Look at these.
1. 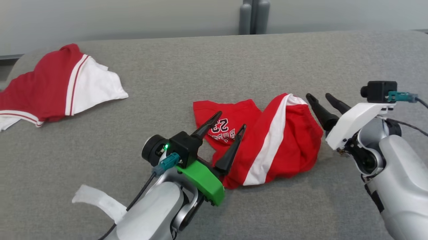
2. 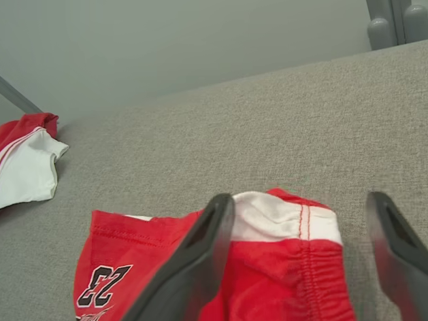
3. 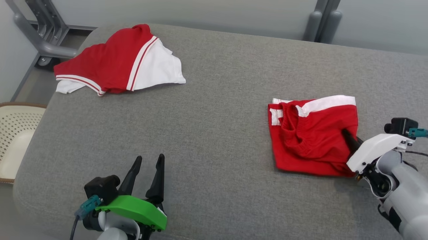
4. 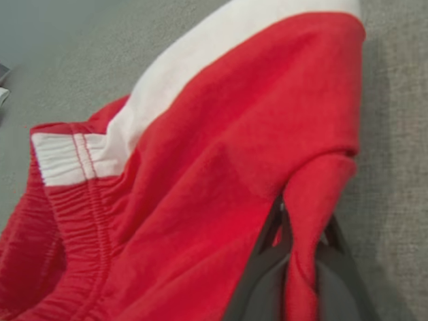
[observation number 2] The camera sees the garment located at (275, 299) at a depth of 12.4 centimetres.
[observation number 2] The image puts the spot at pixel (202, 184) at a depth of 28.2 centimetres.
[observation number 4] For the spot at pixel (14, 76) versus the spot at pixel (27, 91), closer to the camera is the spot at pixel (27, 91).
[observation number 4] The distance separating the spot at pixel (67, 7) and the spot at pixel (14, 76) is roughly 34.1 centimetres.
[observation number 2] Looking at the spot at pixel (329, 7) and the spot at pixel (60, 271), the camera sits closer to the spot at pixel (60, 271).
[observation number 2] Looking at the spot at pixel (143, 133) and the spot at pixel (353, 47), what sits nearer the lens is the spot at pixel (143, 133).
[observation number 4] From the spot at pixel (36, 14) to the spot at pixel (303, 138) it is 78.1 centimetres.
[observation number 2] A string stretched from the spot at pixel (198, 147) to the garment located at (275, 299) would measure 21.0 centimetres.
